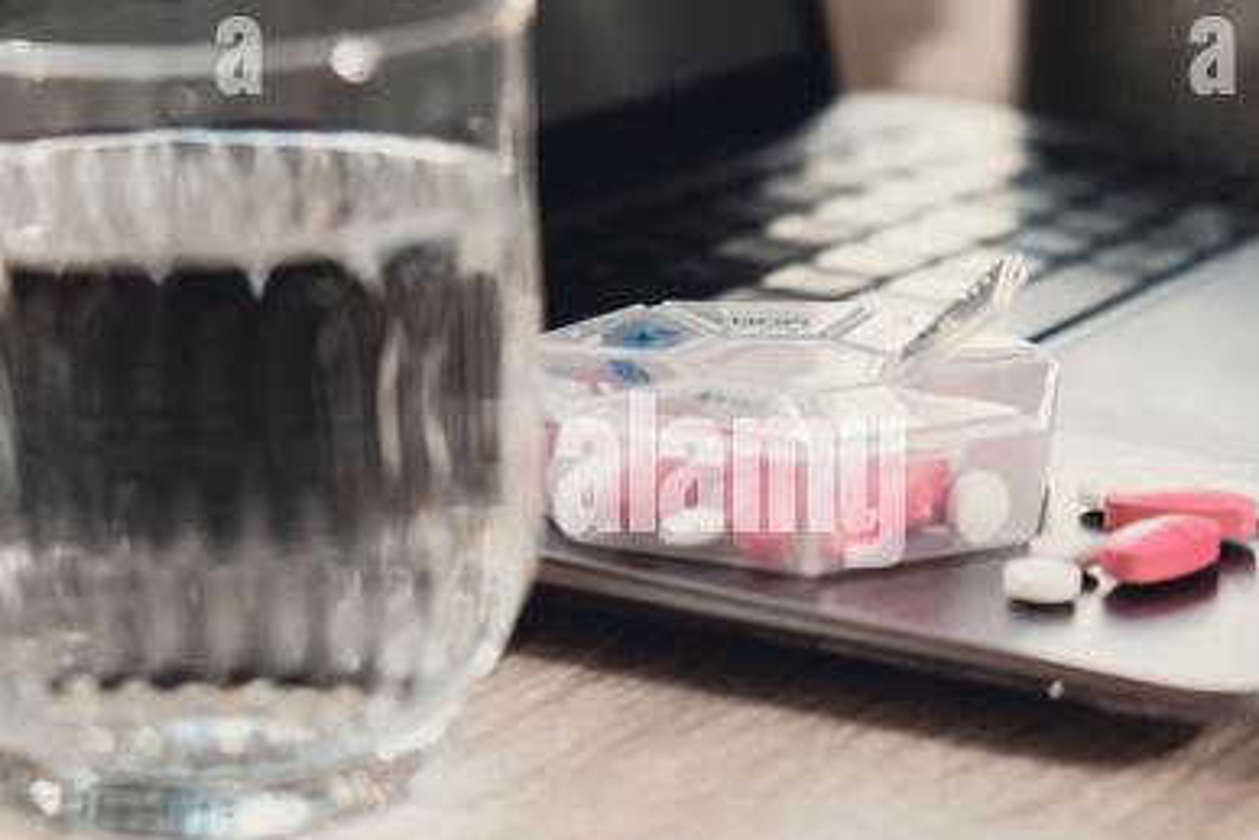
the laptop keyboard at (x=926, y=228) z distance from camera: 0.944 metres
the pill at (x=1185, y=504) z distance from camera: 0.713 metres
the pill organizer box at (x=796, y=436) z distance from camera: 0.696 metres
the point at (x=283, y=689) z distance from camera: 0.648 metres
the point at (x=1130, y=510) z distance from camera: 0.719 metres
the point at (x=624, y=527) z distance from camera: 0.704 metres
